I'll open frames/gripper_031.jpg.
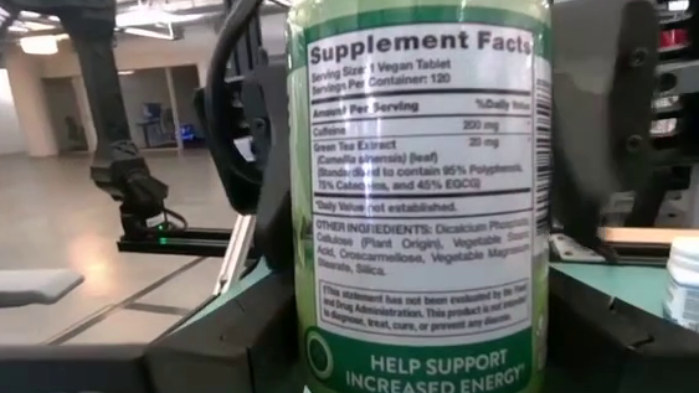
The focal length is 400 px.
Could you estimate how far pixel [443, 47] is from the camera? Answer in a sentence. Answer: From where the picture was taken, pixel [443, 47] is about 6 centimetres away.
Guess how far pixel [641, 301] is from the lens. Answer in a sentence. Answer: As far as I can tell, pixel [641, 301] is 39 centimetres from the camera.
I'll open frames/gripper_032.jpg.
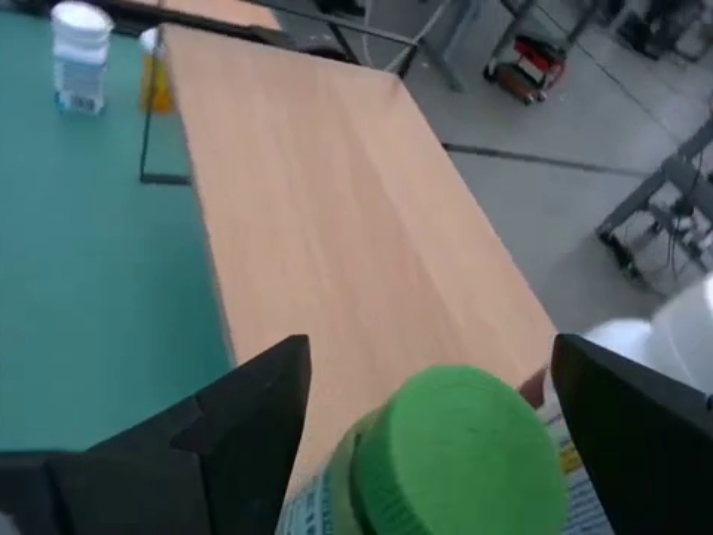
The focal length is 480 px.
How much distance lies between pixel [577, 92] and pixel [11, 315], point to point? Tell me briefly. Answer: Pixel [577, 92] and pixel [11, 315] are 427 centimetres apart.
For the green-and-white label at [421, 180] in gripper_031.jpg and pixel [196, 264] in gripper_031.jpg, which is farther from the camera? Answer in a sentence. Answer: When the green-and-white label at [421, 180] in gripper_031.jpg and pixel [196, 264] in gripper_031.jpg are compared by camera distance, the farther is pixel [196, 264] in gripper_031.jpg.
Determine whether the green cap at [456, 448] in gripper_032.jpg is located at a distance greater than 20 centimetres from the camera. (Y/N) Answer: N
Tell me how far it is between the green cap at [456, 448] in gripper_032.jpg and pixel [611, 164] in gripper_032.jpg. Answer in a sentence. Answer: As the crow flies, the green cap at [456, 448] in gripper_032.jpg to pixel [611, 164] in gripper_032.jpg is 357 centimetres.
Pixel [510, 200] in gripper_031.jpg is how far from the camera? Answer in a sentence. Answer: In camera coordinates, pixel [510, 200] in gripper_031.jpg has a depth of 6 centimetres.
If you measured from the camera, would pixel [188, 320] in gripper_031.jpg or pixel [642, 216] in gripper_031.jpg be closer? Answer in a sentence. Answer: When pixel [188, 320] in gripper_031.jpg and pixel [642, 216] in gripper_031.jpg are compared by distance to the camera, the closer is pixel [188, 320] in gripper_031.jpg.
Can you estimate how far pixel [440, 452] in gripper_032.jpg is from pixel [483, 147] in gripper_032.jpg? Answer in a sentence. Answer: The real-world distance between pixel [483, 147] in gripper_032.jpg and pixel [440, 452] in gripper_032.jpg is approximately 266 centimetres.
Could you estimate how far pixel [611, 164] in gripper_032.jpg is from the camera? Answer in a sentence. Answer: The z-distance from the camera to pixel [611, 164] in gripper_032.jpg is 315 centimetres.
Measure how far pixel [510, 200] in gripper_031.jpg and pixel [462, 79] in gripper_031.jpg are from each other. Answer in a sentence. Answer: The straight-line distance between pixel [510, 200] in gripper_031.jpg and pixel [462, 79] in gripper_031.jpg is 2 centimetres.
